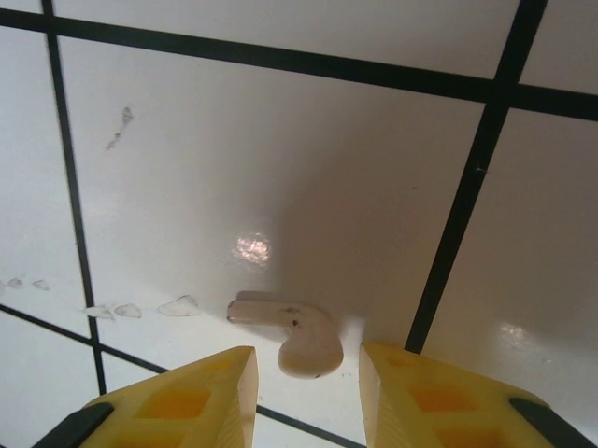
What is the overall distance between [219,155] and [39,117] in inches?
2.13

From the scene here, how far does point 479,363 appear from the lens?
8.4 cm

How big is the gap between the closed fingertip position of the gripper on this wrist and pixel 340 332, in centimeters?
1.2

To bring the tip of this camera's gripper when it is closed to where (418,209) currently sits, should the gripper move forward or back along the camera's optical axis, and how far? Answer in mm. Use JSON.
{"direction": "back", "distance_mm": 18}

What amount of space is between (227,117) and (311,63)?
0.022 m

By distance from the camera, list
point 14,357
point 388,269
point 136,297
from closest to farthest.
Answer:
point 388,269, point 136,297, point 14,357

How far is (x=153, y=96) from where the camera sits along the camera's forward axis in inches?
3.33

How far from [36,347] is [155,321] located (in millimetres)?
67

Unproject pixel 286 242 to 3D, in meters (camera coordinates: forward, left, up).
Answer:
(0.088, 0.003, -0.003)

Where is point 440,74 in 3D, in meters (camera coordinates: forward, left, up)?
(0.065, -0.025, 0.027)

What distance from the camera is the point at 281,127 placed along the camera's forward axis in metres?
0.078

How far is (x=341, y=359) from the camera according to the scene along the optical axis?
0.296 feet

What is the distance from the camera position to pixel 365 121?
72mm

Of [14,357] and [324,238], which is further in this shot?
[14,357]

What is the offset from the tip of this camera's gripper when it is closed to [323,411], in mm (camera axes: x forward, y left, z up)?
(13, -5, -19)

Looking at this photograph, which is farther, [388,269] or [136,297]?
[136,297]

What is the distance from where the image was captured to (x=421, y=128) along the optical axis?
0.228 feet

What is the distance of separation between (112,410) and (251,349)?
0.032 metres

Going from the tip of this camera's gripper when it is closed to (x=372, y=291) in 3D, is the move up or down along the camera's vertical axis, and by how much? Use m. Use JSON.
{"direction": "up", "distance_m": 0.020}

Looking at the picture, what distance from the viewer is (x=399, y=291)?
0.084m

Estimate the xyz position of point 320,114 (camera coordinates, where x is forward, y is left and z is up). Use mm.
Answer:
(74, -4, 23)

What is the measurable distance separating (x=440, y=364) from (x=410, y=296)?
0.015 meters

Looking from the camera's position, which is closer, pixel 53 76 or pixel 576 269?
pixel 576 269

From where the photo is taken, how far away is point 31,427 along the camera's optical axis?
0.560ft

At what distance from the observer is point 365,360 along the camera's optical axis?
8.3 centimetres

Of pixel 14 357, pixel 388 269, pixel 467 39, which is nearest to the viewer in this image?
pixel 467 39

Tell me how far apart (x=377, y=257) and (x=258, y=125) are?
3.9 cm
